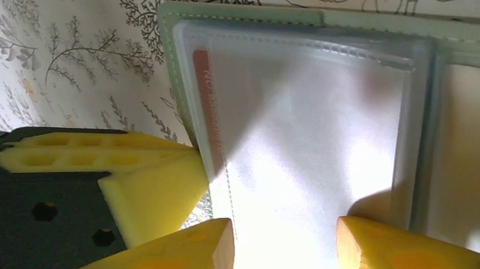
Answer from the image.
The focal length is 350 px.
1. Locate the topmost sleeve @ (308,145) first; is the red card @ (201,93) on its left or right side in the image?
Left
2. With respect to the picture, does the red card @ (201,93) head down or up to reach the topmost sleeve @ (308,145)?
Down
